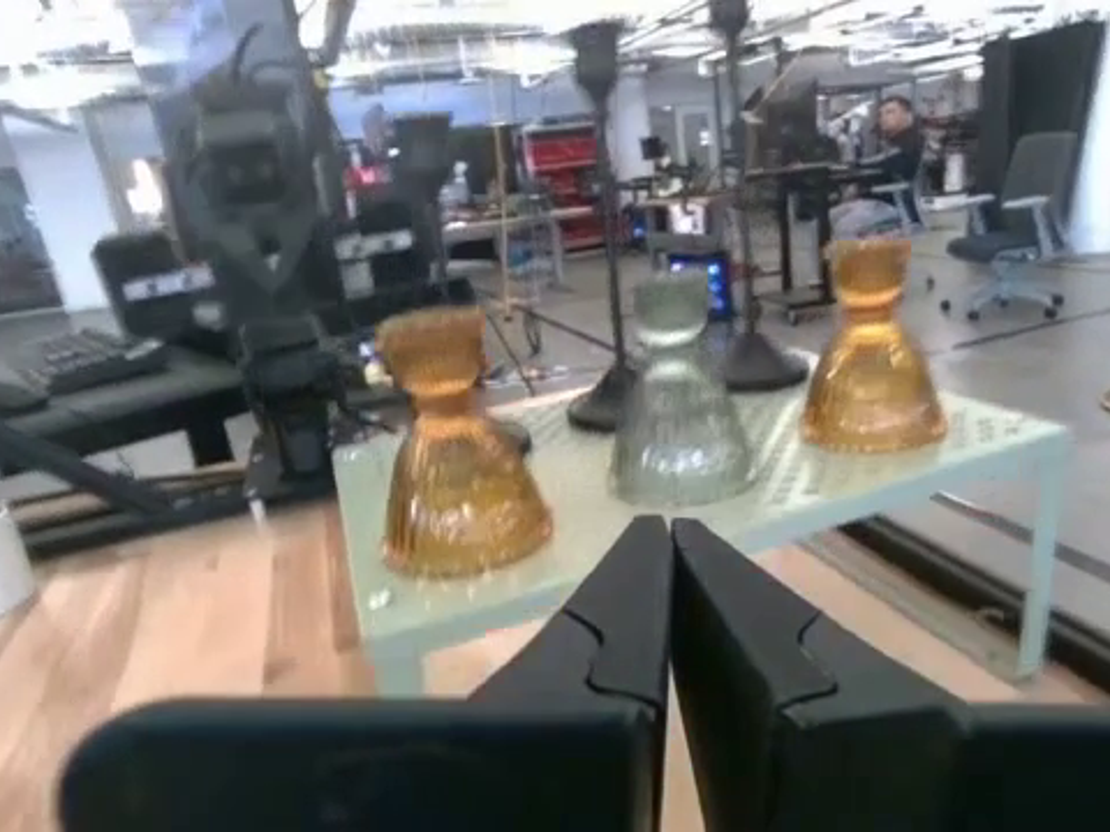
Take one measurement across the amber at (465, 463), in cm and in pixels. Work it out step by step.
Physical size ≈ 9.8 cm
Opposite edges: (460, 307), (469, 573)
Size in the image = √((469 − 460)² + (573 − 307)²) = 266 px
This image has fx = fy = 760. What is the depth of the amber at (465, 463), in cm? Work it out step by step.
Distance = focal length × physical size ÷ size in the image = 760 × 9.8 ÷ 266 = 28.0 cm
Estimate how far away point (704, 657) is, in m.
0.082
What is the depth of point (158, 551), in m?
0.651
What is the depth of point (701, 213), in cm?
490.0
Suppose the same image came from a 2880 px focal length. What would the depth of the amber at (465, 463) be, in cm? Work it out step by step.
Distance = focal length × physical size ÷ size in the image = 2880 × 9.8 ÷ 266 = 106.1 cm
